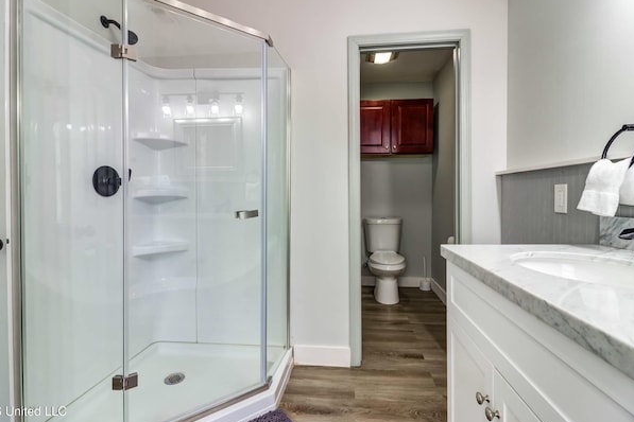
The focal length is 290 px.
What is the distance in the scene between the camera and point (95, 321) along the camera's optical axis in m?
1.42

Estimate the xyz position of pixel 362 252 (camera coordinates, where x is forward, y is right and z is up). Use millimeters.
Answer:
(3221, 499, -459)

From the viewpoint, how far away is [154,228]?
1783 mm

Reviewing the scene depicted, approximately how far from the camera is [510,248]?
3.18 ft

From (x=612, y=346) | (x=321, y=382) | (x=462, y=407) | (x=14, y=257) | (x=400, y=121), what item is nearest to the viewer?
(x=612, y=346)

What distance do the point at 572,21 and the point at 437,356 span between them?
1.84 m

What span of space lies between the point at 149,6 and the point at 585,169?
1939 mm

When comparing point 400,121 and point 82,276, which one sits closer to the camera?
point 82,276

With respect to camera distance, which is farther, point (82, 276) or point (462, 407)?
point (82, 276)

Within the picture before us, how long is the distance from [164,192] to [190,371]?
1.03m

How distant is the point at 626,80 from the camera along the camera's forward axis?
0.93 m

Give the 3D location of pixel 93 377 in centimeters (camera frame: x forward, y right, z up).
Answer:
(140, -107, -80)

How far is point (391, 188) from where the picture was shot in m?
3.24

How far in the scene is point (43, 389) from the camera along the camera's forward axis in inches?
47.3

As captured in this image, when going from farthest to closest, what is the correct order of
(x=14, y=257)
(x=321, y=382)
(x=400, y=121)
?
(x=400, y=121), (x=321, y=382), (x=14, y=257)

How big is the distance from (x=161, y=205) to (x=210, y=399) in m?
1.11

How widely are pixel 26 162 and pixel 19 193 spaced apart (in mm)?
124

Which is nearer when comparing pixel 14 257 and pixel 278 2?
pixel 14 257

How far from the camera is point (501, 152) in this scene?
168 cm

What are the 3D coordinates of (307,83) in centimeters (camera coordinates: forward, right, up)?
(177, -6, 79)

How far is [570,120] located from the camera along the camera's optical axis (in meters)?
1.17

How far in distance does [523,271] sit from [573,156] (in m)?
0.83

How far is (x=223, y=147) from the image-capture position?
177cm
